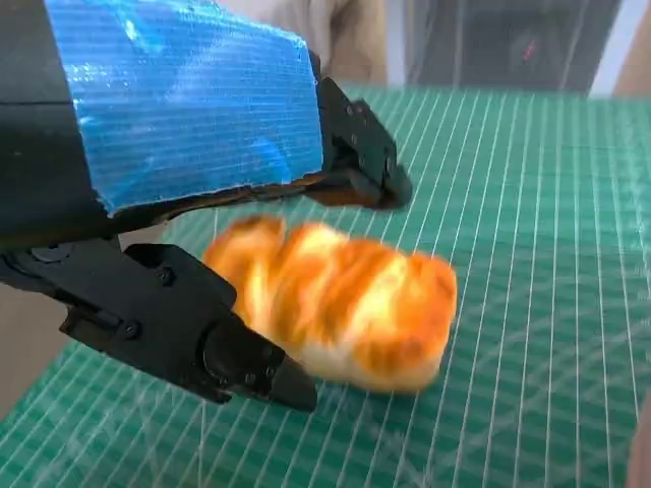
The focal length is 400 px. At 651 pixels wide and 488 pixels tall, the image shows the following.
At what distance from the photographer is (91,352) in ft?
0.659

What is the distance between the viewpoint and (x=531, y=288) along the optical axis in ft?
0.616

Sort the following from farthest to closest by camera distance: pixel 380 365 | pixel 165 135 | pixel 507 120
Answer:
pixel 507 120 → pixel 380 365 → pixel 165 135

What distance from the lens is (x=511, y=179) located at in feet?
0.783

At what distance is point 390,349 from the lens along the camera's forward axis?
0.136 metres

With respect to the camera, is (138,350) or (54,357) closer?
(138,350)

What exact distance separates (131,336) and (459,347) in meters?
0.139

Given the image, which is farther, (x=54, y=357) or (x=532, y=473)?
(x=54, y=357)

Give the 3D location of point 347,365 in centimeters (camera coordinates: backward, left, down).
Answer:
(-14.1, -0.8, 4.2)

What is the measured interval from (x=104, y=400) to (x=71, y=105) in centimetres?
17.3

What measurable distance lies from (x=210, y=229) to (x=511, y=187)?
184mm

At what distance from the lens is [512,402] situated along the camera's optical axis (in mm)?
155

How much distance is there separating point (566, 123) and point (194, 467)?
295 millimetres

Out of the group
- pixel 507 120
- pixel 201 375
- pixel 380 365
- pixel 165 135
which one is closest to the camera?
pixel 165 135

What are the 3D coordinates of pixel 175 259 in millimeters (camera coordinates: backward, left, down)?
(-87, 33, 3)

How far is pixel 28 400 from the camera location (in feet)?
0.618

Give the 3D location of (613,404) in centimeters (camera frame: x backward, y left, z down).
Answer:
(-15.0, -11.0, 6.0)

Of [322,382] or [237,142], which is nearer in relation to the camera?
[237,142]

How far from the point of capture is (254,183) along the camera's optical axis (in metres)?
0.073

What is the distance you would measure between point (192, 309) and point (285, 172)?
37 mm

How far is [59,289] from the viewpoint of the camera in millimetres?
68

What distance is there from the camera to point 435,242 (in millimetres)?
215

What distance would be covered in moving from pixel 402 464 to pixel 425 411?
0.022 m
